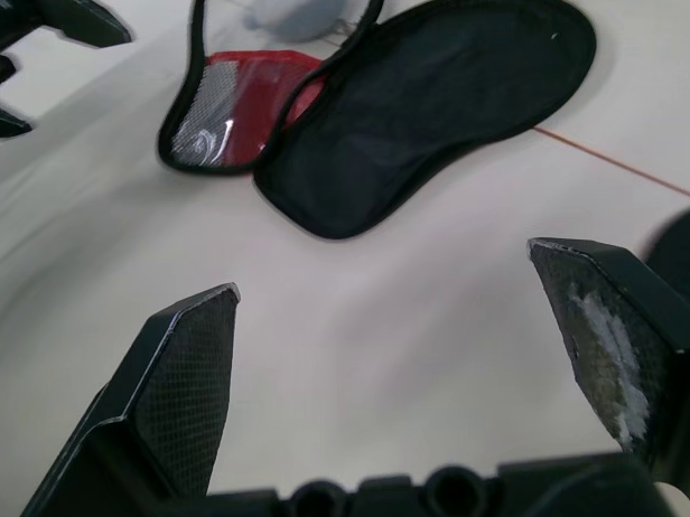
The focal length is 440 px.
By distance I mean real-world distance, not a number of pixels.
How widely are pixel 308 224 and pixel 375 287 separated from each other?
5.9 centimetres

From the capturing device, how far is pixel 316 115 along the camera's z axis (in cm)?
31.0

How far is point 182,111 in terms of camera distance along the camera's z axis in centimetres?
34.8

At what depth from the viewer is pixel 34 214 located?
1.049ft

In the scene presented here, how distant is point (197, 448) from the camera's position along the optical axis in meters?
0.073

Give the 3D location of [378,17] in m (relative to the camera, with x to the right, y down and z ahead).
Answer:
(0.025, -0.186, 0.338)

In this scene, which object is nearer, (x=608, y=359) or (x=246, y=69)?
(x=608, y=359)

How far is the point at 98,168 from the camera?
1.101 ft

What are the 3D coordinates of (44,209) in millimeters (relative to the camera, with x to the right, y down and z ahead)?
(-223, -36, 321)

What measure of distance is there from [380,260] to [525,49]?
178 millimetres

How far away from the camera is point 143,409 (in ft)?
0.201

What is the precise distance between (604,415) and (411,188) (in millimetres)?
195

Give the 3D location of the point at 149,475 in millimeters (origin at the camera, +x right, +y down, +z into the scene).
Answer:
(-28, 31, 62)

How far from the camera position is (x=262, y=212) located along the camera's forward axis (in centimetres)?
27.9

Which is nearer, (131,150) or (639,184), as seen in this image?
(639,184)

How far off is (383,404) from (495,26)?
0.873 ft

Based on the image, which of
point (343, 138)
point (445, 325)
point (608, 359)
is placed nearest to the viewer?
point (608, 359)

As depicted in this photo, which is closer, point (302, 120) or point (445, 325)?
point (445, 325)

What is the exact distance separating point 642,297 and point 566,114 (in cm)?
23.7

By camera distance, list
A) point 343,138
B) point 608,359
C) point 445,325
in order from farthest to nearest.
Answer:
1. point 343,138
2. point 445,325
3. point 608,359

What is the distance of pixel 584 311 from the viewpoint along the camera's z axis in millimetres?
79

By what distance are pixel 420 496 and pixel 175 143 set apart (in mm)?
333

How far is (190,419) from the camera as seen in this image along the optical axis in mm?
72
